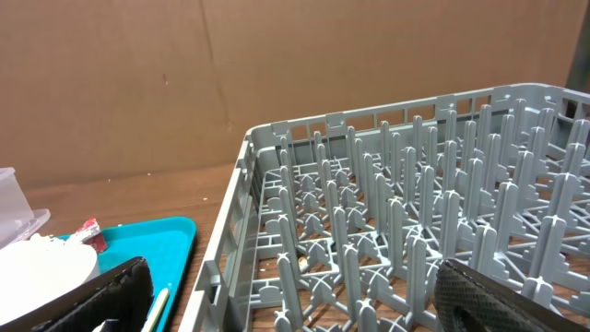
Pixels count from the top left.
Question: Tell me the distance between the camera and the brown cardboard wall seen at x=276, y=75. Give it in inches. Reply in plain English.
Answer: About 22.4 inches from the camera.

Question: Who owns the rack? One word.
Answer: Unknown; I can't tell from the photo.

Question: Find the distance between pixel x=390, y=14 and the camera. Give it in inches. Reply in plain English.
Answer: Pixel x=390, y=14 sits about 20.4 inches away.

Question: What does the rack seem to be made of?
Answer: Moulded plastic

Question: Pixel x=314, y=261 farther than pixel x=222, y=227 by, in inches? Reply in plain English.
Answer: About 3.7 inches.

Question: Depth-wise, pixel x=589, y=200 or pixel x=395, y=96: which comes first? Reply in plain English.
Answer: It looks like pixel x=589, y=200 is nearer.

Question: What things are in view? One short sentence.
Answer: A grey rack with upright pegs, a blue tray, a white rounded object, a translucent container, a small red item and a brown panel behind them.

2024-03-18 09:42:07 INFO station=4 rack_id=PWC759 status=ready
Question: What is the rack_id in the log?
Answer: PWC759

